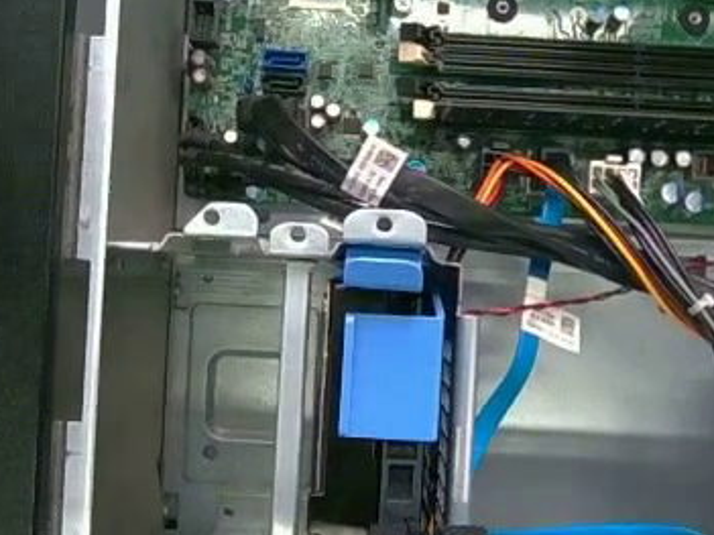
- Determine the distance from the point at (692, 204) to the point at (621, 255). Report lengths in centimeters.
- ~6.5 centimetres
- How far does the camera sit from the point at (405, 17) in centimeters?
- ~30.9 centimetres
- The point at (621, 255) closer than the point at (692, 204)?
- yes
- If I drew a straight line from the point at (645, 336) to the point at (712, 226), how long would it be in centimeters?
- ~5.1 centimetres
